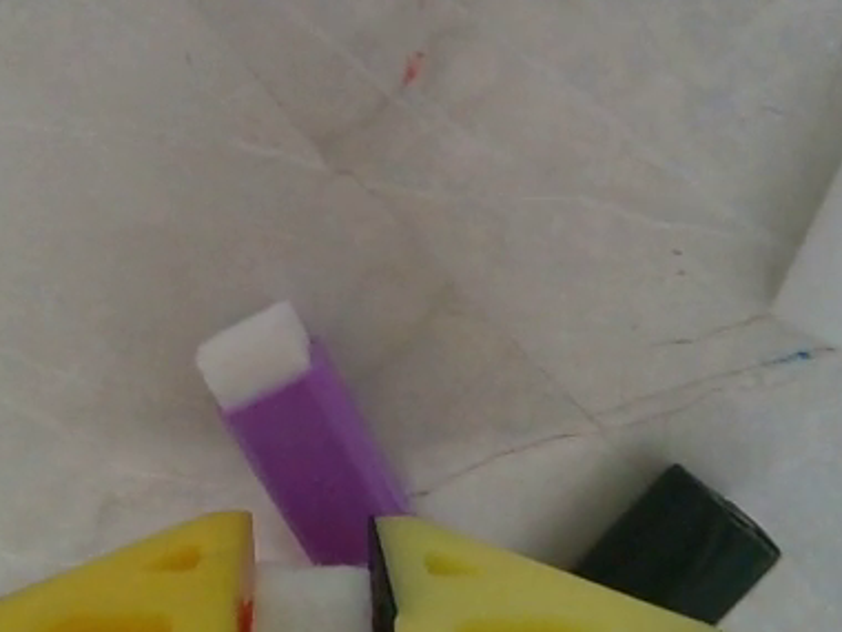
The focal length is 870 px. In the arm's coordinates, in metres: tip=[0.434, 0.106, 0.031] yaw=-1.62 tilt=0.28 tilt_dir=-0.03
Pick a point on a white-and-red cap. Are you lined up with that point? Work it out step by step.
White-and-red cap: at (311, 626)
Where the gripper would land: (313, 559)
Gap right in the picture: about 0.000 m
Gap up in the picture: about 0.006 m, after correcting for the viewing angle (in raw pixels, the point is below the landing spot)
Picture right, in the arm's axes = (cos(yaw), sin(yaw)) = (cos(-1.62), sin(-1.62)) = (-0.049, -0.999)
Picture up, in the arm's axes = (-sin(yaw), cos(yaw)) = (0.999, -0.049)
Move = gap right * picture right + gap up * picture up = 0.000 * (-0.049, -0.999) + 0.006 * (0.999, -0.049) = (0.006, 0.000) m
New position = tip + move = (0.434, 0.106) + (0.006, 0.000) = (0.440, 0.106) m
Length of the move = sqrt(0.006^2 + 0.000^2) = 0.006 m
Lined up (within 0.02 m)? 0.006 < 0.02, so yes
